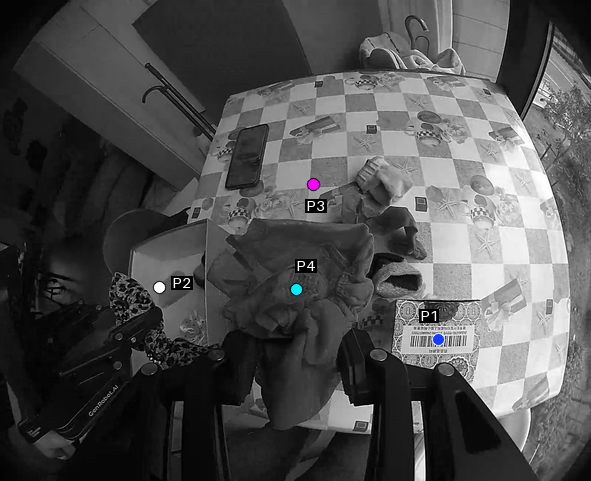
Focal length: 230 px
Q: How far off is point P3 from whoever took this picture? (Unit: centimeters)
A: 37.4
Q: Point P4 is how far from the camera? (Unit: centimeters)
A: 8.7
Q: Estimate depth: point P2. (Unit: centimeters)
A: 39.6
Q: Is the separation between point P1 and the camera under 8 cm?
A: no
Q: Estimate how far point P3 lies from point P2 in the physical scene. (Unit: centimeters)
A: 36.0
